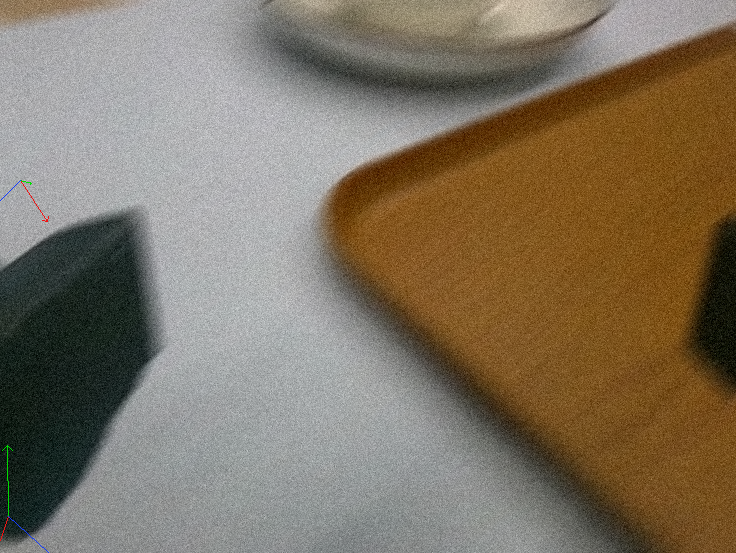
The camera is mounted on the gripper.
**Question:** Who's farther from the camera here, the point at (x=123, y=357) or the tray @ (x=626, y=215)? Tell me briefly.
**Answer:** That's the tray @ (x=626, y=215).

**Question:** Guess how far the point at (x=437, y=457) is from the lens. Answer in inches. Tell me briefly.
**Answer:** It's roughly 5.4in from the lens.

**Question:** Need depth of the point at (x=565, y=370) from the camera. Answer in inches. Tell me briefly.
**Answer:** Approximately 6.1in.

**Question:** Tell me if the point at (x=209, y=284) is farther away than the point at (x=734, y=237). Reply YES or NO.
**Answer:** YES.

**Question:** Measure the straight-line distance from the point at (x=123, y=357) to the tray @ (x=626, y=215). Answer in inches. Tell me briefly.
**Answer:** I get 7.0in.

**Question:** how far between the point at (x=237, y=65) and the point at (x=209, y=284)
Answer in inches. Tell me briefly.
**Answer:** Straight line: 6.1in.

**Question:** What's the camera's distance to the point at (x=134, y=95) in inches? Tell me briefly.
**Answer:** Somewhere near 10.1in.

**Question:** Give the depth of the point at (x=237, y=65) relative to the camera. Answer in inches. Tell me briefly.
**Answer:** The point at (x=237, y=65) sits about 11.3in away.

